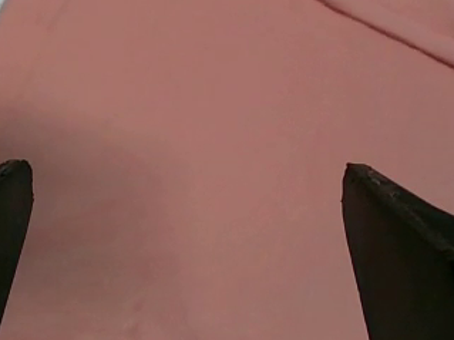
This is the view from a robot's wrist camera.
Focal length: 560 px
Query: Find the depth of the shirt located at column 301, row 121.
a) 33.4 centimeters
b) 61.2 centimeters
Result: a) 33.4 centimeters
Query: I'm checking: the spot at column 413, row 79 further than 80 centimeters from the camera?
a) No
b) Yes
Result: a) No
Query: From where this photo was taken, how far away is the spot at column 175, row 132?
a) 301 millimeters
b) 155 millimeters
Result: a) 301 millimeters
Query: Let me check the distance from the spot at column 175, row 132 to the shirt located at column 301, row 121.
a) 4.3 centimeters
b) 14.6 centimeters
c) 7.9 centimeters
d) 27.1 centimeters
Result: c) 7.9 centimeters
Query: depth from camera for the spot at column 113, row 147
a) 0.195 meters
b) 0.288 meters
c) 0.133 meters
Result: b) 0.288 meters
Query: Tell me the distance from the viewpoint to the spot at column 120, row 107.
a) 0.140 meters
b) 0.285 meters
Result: b) 0.285 meters
